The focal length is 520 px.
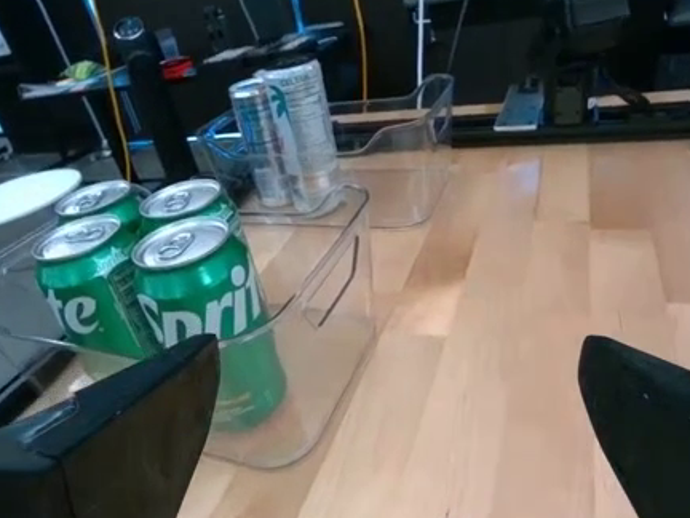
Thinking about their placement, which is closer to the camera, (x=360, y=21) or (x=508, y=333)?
(x=508, y=333)

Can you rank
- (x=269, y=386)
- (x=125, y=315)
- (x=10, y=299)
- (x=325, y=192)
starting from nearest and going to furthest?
(x=269, y=386)
(x=125, y=315)
(x=10, y=299)
(x=325, y=192)

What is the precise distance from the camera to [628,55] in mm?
971

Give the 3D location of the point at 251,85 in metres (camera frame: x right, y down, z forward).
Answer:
(-0.098, -0.180, 0.540)

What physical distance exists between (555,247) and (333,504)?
28.9cm

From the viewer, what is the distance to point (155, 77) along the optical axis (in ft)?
7.45

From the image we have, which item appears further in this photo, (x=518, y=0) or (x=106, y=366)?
(x=518, y=0)

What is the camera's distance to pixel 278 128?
0.53 metres

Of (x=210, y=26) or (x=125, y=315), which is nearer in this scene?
(x=125, y=315)

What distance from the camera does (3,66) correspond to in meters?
3.71

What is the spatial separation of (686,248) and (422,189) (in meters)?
0.23

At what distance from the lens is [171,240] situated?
289mm

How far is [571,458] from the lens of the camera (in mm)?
272

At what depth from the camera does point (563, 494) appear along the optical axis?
256 millimetres

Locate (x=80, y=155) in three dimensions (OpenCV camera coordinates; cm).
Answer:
(-203.2, -79.0, 393.1)

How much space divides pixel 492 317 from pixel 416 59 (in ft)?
2.64

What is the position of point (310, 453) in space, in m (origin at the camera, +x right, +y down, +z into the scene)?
(-0.021, 0.115, 0.304)

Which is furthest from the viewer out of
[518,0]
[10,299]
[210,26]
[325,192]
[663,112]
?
[210,26]

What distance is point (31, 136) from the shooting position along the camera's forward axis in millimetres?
4152

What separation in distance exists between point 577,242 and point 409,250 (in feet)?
0.47

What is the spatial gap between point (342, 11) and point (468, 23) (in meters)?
1.93

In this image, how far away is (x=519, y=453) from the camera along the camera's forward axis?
0.920ft

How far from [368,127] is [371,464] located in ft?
1.17
